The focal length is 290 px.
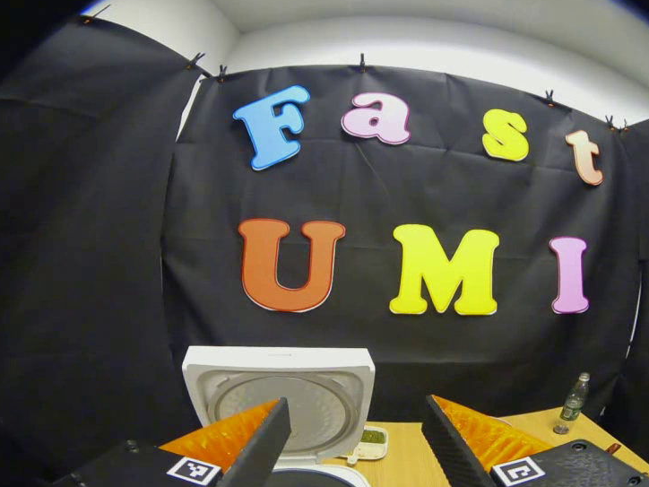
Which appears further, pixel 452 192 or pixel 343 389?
pixel 452 192

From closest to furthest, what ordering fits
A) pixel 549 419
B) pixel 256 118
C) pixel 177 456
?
pixel 177 456, pixel 549 419, pixel 256 118

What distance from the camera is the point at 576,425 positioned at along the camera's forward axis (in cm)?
39.3

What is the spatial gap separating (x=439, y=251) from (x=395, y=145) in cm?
41.1

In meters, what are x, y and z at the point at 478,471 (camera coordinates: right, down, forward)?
(0.046, 0.082, 0.053)

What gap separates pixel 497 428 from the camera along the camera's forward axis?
0.079 metres

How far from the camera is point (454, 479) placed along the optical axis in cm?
6.5

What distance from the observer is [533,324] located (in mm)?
674

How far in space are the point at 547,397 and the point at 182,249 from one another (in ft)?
4.428

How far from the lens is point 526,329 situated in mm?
677

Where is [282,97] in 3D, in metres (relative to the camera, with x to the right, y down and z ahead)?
(-0.170, -0.606, 0.913)

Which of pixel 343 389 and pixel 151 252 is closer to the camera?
pixel 343 389

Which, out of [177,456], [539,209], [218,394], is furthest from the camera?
[539,209]

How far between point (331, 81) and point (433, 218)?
0.690 meters

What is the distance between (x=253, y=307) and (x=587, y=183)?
1.239 meters

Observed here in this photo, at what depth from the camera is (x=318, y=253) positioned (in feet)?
2.725

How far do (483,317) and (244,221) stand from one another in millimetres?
805

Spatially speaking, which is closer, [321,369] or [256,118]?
[321,369]

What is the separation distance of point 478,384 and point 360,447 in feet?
1.479

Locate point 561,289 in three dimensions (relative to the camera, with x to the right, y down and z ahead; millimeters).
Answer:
(742, 140, 663)

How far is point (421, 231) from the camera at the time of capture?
2.665ft

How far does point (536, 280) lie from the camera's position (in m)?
0.706

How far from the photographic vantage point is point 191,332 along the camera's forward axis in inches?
32.08
